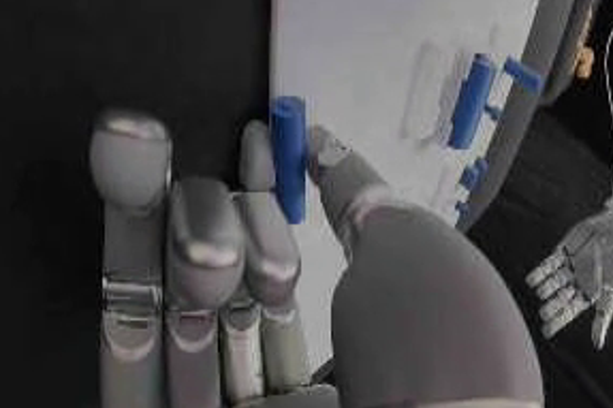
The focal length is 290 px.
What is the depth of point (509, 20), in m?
0.22
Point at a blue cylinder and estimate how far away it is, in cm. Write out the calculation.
Pixel: (473, 95)
Edge pixels: (455, 149), (486, 55)
Size in the image = sqrt((486 - 455)**2 + (149 - 55)**2) = 99 px
Actual size ~ 6.1 cm
Depth = focal length * actual size / size in the image = 290 * 6.1 / 99 = 17.9 cm
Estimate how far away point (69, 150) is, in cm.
7.4
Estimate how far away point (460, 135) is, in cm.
19.7
